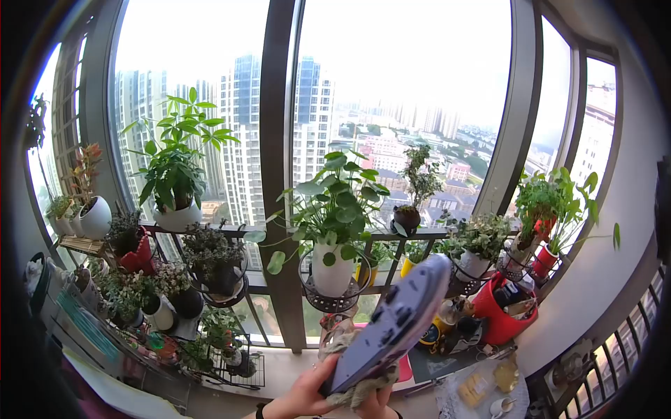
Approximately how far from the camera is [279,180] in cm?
57.1

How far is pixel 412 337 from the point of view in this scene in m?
0.168

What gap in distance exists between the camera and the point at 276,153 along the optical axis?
1.728ft

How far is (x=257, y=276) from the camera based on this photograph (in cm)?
79.0

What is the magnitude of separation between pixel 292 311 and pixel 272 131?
0.791m

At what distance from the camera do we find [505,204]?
726 millimetres

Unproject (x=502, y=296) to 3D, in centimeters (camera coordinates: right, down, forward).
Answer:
(80.7, 43.6, 80.6)

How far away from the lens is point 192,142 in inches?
21.93

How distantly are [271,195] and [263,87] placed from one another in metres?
0.295

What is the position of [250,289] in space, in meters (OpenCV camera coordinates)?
(-0.410, 0.346, 0.844)

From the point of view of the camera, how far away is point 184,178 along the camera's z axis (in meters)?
0.479

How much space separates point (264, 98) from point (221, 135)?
18.9cm

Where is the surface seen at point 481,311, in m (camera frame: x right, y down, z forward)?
(0.737, 0.537, 0.888)

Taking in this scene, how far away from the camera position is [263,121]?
47.6cm

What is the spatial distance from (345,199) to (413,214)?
0.368 metres

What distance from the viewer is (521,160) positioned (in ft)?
2.099
